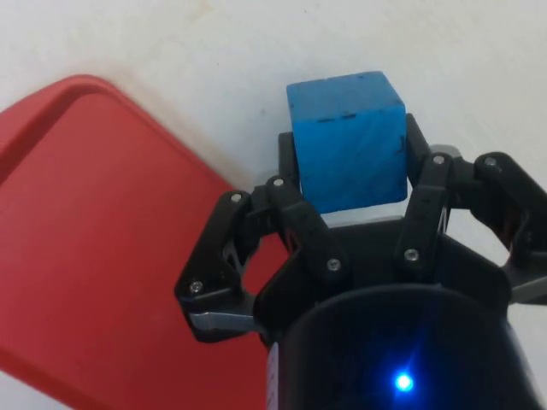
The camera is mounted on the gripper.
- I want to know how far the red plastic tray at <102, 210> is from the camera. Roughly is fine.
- 40 centimeters
